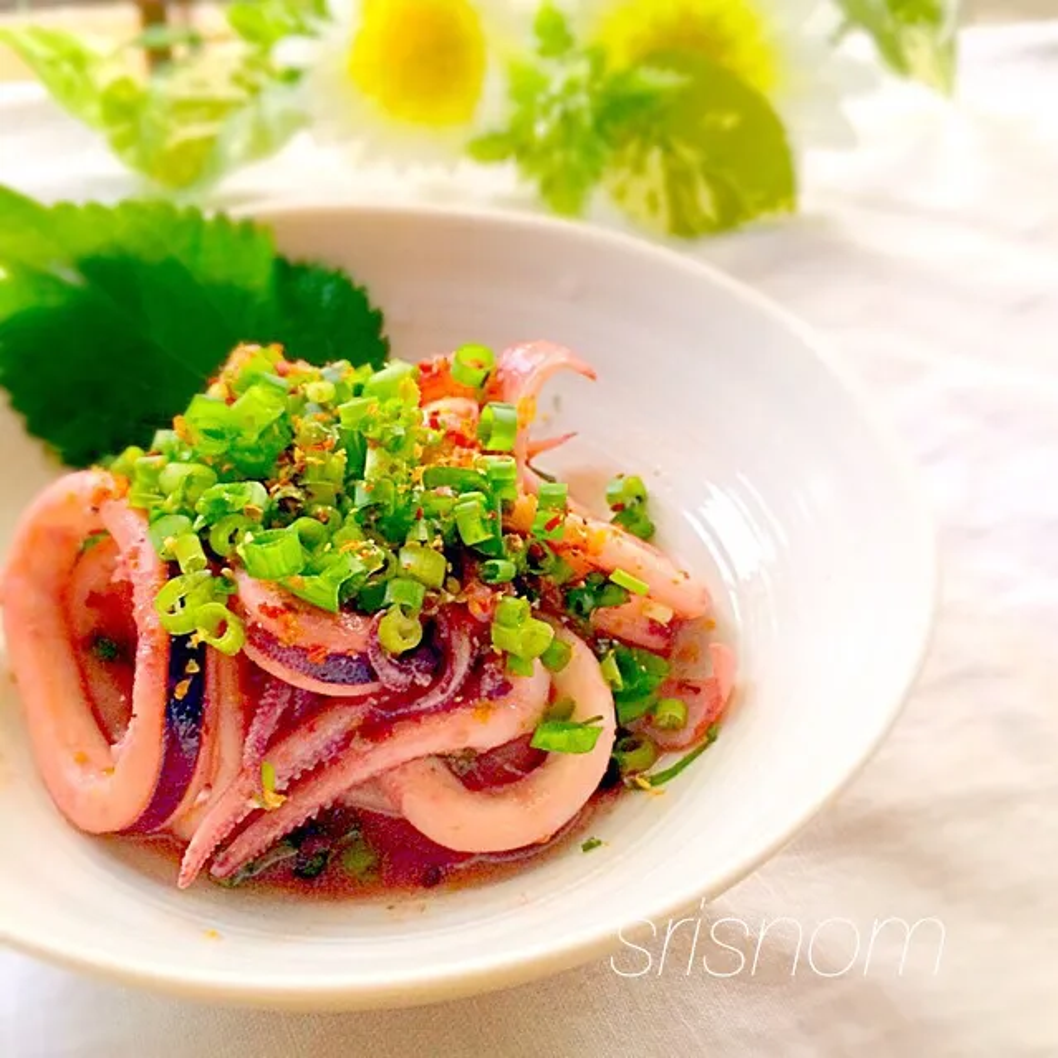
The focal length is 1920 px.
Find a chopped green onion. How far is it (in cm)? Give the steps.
Pixel: (684, 760)
Opposite edges: (651, 785), (719, 730)
Size in pixels = √((719 - 651)² + (785 - 730)²) = 87 px
Actual size ≈ 1.2 cm
Depth = focal length × actual size / size in pixels = 1920 × 1.2 / 87 = 26.5 cm
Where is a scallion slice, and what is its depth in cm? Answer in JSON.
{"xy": [565, 737], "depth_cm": 26.5}
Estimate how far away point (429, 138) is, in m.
0.381
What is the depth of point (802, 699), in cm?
27.1
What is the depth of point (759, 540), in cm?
30.3
